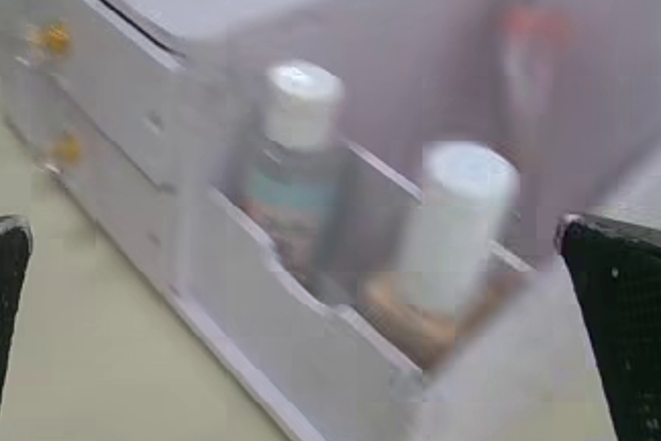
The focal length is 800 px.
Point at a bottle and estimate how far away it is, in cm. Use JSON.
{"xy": [423, 301], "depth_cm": 22.7}
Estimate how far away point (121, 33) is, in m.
0.28
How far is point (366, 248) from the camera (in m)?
0.25
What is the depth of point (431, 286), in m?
0.22
